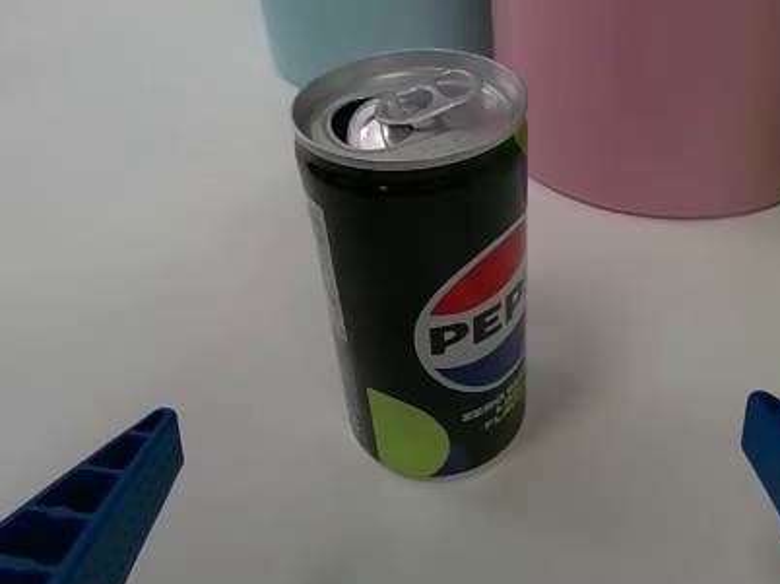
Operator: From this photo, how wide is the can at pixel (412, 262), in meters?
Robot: 0.046 m.
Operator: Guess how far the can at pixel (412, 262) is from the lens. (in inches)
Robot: 6.2 in.
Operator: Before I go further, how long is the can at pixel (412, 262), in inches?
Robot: 4.3 in.
